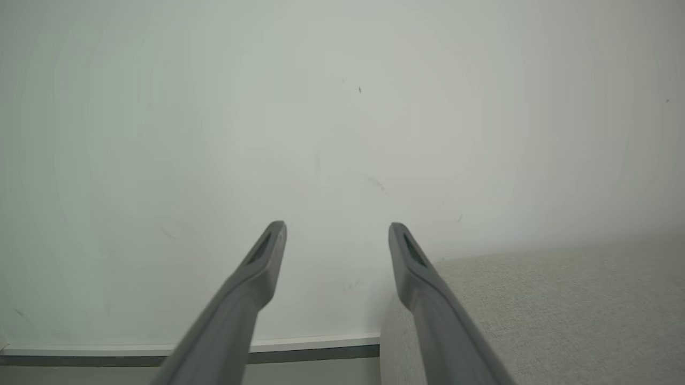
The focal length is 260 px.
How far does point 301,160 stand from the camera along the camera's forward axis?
462mm

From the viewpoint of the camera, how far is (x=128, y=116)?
17.11 inches

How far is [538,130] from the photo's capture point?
43.6 centimetres

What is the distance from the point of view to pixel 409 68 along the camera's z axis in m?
0.407

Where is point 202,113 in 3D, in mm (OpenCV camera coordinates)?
(-231, -169, 434)

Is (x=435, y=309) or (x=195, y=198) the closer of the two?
(x=435, y=309)

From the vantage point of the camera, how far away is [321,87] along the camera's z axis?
1.374 feet

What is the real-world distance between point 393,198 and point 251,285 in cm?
43.1

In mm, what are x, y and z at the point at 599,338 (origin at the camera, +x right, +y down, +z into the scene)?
(232, 111, 216)

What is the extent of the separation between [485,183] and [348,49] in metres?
0.333

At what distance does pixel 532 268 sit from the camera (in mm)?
326

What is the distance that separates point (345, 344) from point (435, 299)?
604 mm

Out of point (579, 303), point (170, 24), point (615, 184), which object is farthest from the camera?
point (615, 184)

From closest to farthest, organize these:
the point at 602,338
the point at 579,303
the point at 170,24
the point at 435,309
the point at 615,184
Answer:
the point at 435,309 < the point at 602,338 < the point at 579,303 < the point at 170,24 < the point at 615,184

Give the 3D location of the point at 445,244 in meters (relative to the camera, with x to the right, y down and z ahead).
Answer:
(0.214, 0.061, 0.522)

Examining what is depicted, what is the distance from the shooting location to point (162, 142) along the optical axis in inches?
17.74

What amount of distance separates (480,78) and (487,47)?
1.80 inches

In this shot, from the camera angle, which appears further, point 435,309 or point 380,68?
point 380,68

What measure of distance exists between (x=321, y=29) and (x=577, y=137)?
0.473 m

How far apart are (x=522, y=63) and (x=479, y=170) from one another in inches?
7.07

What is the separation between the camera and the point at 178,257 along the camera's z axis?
0.534m

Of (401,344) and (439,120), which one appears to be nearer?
(401,344)

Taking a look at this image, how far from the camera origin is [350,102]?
0.428 metres
